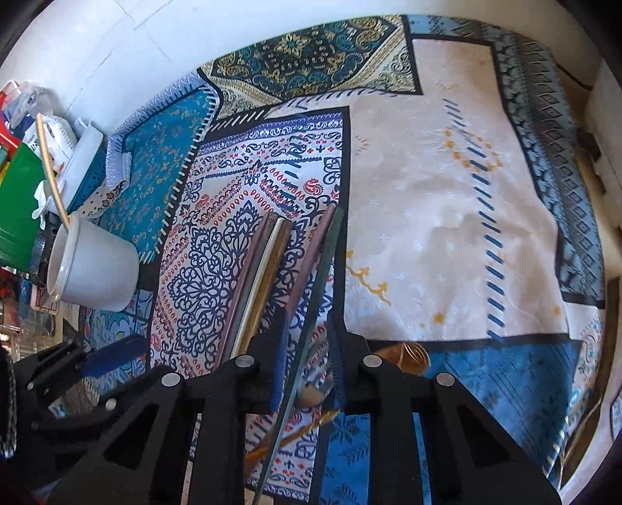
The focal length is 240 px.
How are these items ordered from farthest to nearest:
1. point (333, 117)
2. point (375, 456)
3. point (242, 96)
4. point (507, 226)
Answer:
point (242, 96)
point (333, 117)
point (507, 226)
point (375, 456)

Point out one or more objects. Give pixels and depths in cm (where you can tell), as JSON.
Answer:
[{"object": "green board", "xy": [17, 209]}, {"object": "spoon bowl", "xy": [411, 356], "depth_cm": 11.1}, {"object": "dark green chopstick", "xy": [315, 306], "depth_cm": 14.7}]

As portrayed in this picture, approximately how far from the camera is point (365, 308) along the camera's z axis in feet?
0.452

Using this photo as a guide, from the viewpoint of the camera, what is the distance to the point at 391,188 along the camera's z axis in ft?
0.500

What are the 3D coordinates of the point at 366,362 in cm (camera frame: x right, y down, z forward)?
(2.2, 3.7, 7.6)

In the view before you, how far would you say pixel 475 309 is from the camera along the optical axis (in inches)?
4.55

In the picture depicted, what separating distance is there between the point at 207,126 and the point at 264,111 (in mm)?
84

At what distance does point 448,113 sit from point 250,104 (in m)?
0.212

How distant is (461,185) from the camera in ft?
0.449

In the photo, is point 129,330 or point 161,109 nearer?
point 129,330

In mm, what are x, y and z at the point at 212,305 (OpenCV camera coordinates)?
(-69, 37, 171)

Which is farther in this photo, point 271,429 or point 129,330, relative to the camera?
point 129,330

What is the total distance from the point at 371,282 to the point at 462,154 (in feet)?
0.401

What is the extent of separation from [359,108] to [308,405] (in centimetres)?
23.2

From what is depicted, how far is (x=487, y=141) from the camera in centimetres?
13.9

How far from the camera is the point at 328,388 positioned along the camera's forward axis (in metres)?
0.130

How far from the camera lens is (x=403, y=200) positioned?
0.148 meters

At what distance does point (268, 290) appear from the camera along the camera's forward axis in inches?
6.20
